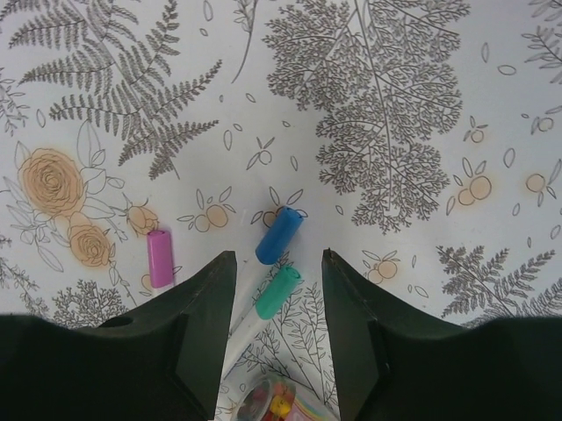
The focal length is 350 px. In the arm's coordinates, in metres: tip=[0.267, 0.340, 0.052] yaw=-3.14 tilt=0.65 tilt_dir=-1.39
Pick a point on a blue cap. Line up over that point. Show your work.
Blue cap: at (272, 246)
Going straight down, the gripper lands at: (286, 239)
Offset right in the image ≈ -0.006 m
Offset up in the image ≈ -0.003 m
Image right, in the arm's axes = (cos(yaw), sin(yaw)) = (cos(-3.14), sin(-3.14)) = (-1.000, -0.002)
Image up, in the arm's axes = (-sin(yaw), cos(yaw)) = (0.002, -1.000)
Move = offset right · image right + offset up · image up = -0.006 · (-1.000, -0.002) + (-0.003) · (0.002, -1.000) = (0.006, 0.003) m
New position = tip + move = (0.267, 0.340) + (0.006, 0.003) = (0.273, 0.343) m
Length of the move = √(0.006² + 0.003²) = 0.007 m
Lined up before the move (within 0.02 m)? 0.007 < 0.02, so yes
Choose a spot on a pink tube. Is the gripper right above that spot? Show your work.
Pink tube: at (161, 265)
Going straight down, the gripper lands at: (286, 239)
Offset right in the image ≈ -0.069 m
Offset up in the image ≈ -0.018 m
Image right, in the arm's axes = (cos(yaw), sin(yaw)) = (cos(-3.14), sin(-3.14)) = (-1.000, -0.002)
Image up, in the arm's axes = (-sin(yaw), cos(yaw)) = (0.002, -1.000)
Move = offset right · image right + offset up · image up = -0.069 · (-1.000, -0.002) + (-0.018) · (0.002, -1.000) = (0.069, 0.018) m
New position = tip + move = (0.267, 0.340) + (0.069, 0.018) = (0.336, 0.358) m
Length of the move = √(0.069² + 0.018²) = 0.071 m
Lined up (within 0.02 m)? 0.071 ≥ 0.02, so no
